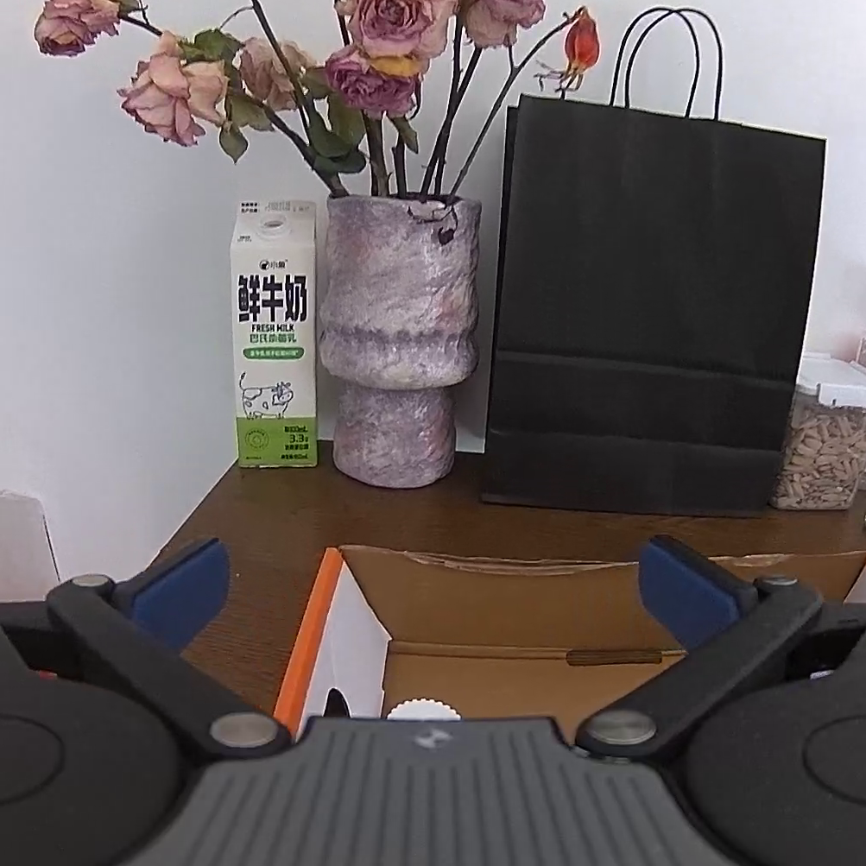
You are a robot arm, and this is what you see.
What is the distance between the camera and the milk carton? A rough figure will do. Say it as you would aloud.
Twenty-one inches.
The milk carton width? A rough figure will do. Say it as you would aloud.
Three inches.
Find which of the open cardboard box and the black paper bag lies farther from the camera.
The black paper bag.
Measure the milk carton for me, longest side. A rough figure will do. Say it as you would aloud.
Nine inches.
